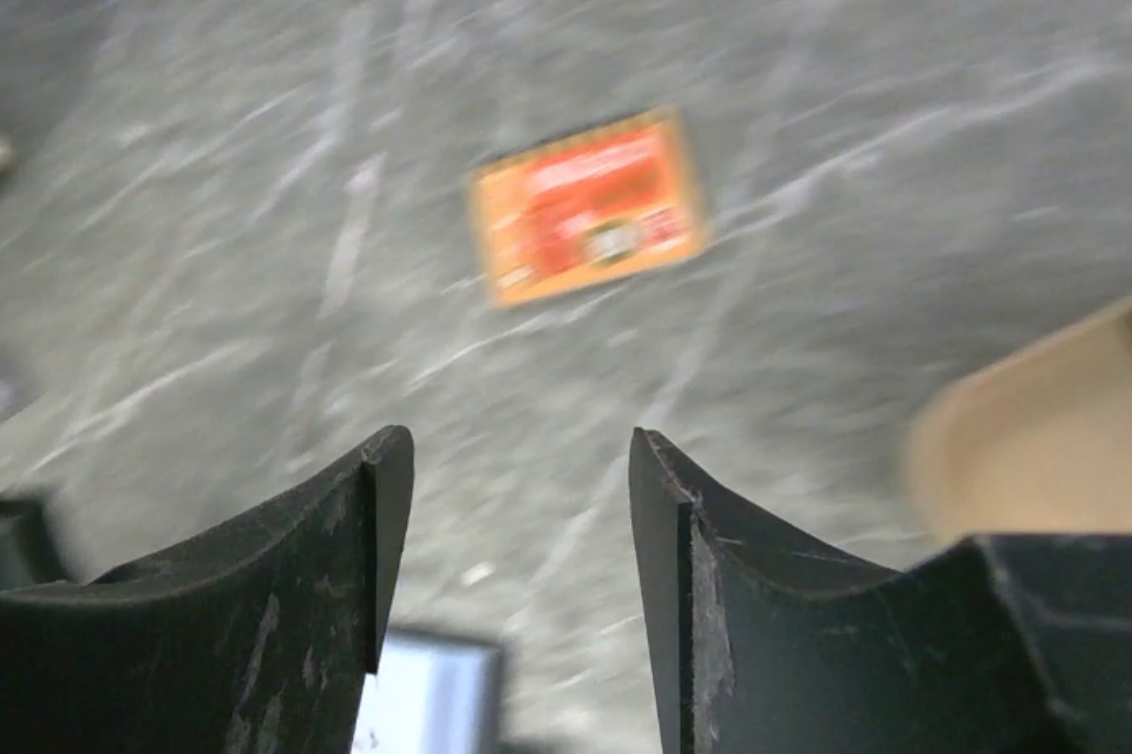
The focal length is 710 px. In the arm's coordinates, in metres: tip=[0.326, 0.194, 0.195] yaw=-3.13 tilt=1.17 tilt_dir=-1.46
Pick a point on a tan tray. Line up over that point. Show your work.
Tan tray: pixel (1065, 444)
Where the gripper would land: (630, 512)
Error right in the image: about 0.179 m
Error up in the image: about 0.022 m
Image right, in the arm's axes = (cos(yaw), sin(yaw)) = (cos(-3.13), sin(-3.13)) = (-1.000, -0.012)
Image up, in the arm's axes = (-sin(yaw), cos(yaw)) = (0.012, -1.000)
Move = error right * image right + error up * image up = 0.179 * (-1.000, -0.012) + 0.022 * (0.012, -1.000) = (-0.179, -0.024) m
Goal = tip + move = (0.326, 0.194) + (-0.179, -0.024) = (0.147, 0.170) m
Distance to move = sqrt((-0.179)^2 + (-0.024)^2) = 0.181 m
Already lined up (within 0.02 m)? 0.181 >= 0.02, so no
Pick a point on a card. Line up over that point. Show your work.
Card: pixel (588, 218)
Where the gripper would land: (630, 512)
Error right in the image: about -0.015 m
Error up in the image: about 0.144 m
Image right, in the arm's axes = (cos(yaw), sin(yaw)) = (cos(-3.13), sin(-3.13)) = (-1.000, -0.012)
Image up, in the arm's axes = (-sin(yaw), cos(yaw)) = (0.012, -1.000)
Move = error right * image right + error up * image up = -0.015 * (-1.000, -0.012) + 0.144 * (0.012, -1.000) = (0.017, -0.144) m
Goal = tip + move = (0.326, 0.194) + (0.017, -0.144) = (0.343, 0.050) m
Distance to move = sqrt(0.017^2 + (-0.144)^2) = 0.145 m
Already lined up (within 0.02 m)? 0.145 >= 0.02, so no
